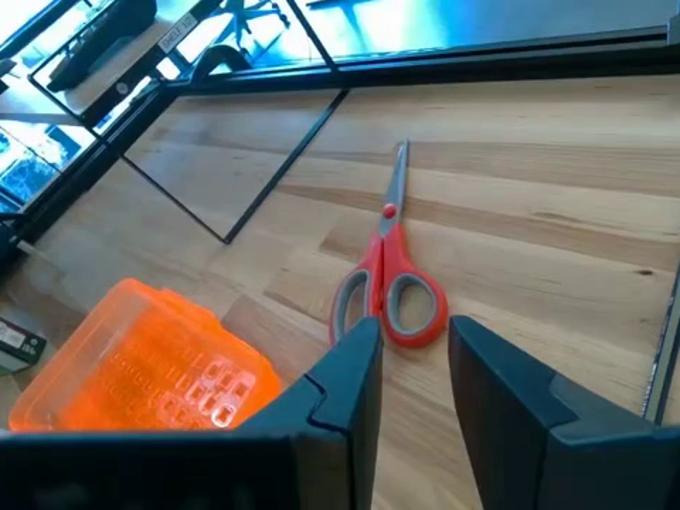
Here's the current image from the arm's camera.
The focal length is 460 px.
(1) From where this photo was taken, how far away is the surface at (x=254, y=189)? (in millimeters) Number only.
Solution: 451
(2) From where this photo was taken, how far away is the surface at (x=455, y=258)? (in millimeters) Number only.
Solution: 270
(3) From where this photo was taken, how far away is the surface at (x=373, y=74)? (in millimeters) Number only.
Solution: 443
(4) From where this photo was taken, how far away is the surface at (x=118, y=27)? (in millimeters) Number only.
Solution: 380
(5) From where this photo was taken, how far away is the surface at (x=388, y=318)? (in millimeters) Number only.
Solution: 262
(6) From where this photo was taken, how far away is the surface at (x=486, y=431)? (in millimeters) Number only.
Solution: 79
